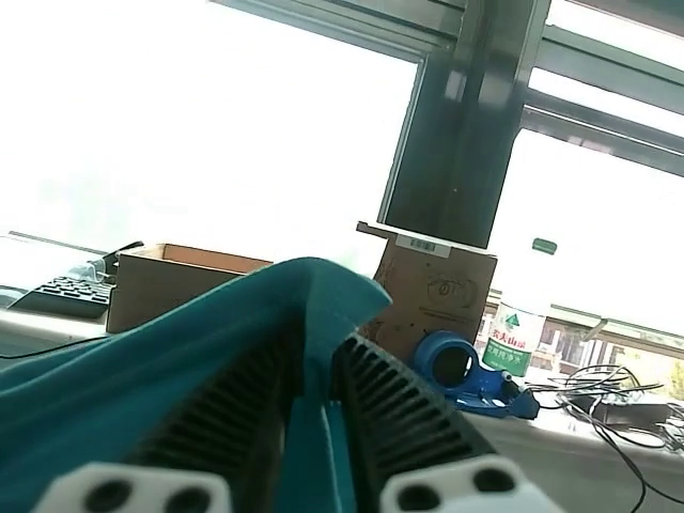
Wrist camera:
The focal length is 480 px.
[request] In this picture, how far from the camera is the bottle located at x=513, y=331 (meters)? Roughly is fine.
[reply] 0.71 m
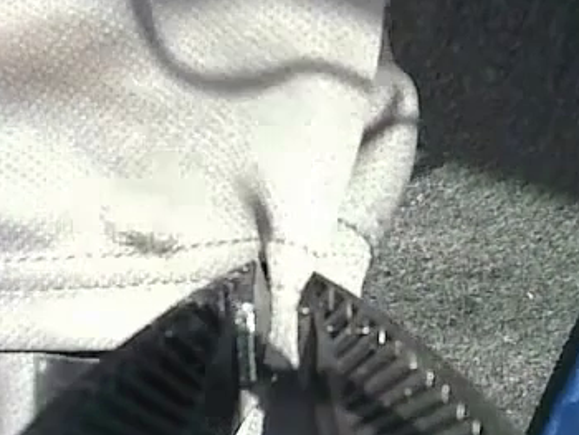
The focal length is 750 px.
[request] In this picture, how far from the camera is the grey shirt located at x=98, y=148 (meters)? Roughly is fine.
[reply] 0.14 m
